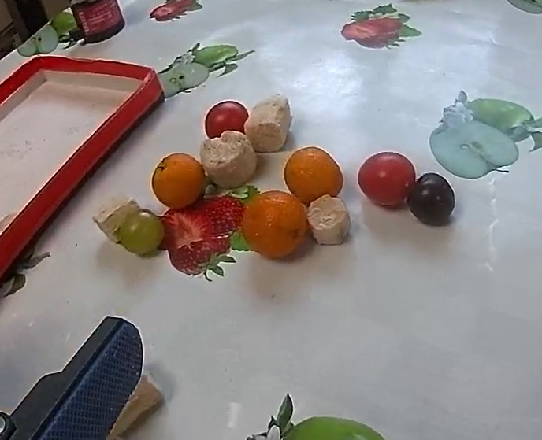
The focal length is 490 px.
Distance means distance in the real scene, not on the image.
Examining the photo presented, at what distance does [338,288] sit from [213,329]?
70mm

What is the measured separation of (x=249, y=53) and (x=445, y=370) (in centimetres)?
33.5

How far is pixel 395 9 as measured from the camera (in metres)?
0.447

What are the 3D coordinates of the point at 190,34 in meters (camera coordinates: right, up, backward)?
(-0.091, 0.197, -0.492)

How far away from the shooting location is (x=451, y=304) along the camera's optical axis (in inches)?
9.16

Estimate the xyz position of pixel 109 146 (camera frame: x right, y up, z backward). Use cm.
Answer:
(-12.8, 5.6, -36.4)

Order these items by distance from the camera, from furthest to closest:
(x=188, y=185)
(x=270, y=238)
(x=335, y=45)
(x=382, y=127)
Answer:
1. (x=335, y=45)
2. (x=382, y=127)
3. (x=188, y=185)
4. (x=270, y=238)

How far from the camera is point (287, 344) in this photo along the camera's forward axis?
23.9cm

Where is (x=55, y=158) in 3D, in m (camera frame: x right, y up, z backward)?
(-0.185, 0.048, -0.384)

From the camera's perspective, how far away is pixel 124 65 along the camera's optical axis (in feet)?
1.339

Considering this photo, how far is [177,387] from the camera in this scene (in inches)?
9.22

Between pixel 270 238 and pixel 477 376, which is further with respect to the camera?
pixel 270 238

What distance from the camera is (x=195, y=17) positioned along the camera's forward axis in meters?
0.519

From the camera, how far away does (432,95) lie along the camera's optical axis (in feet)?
1.126

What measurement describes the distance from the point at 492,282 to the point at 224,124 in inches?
7.98

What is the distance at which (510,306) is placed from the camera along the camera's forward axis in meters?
0.223

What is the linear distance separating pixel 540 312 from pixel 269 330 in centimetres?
13.9

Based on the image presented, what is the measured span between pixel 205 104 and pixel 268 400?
0.832ft

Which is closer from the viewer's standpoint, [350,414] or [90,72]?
[350,414]

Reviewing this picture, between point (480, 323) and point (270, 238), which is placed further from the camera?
point (270, 238)

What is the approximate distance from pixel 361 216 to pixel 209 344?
0.114 meters

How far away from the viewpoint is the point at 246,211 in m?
0.267

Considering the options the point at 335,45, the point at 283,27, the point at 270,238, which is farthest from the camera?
the point at 283,27
